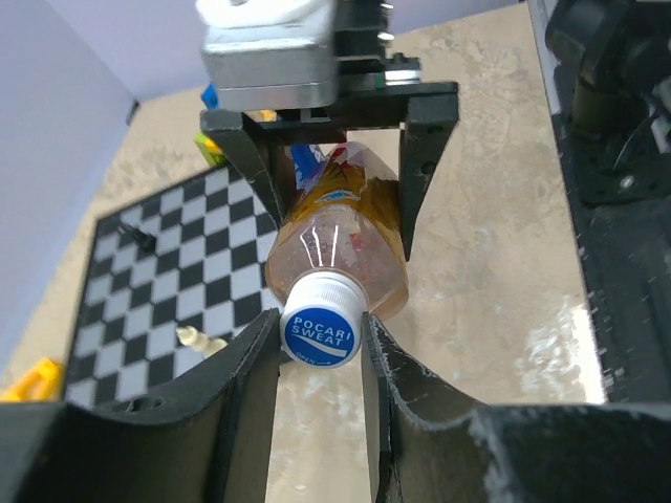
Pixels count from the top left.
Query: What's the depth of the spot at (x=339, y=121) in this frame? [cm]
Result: ~21.2 cm
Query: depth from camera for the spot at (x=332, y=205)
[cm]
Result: ~18.6 cm
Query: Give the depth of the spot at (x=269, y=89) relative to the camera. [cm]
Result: ~13.4 cm
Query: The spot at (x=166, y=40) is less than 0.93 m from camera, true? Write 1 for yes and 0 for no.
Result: 1
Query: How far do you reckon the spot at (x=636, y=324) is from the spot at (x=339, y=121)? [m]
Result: ~0.282 m
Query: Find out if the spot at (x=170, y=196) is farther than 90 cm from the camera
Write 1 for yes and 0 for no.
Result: 0
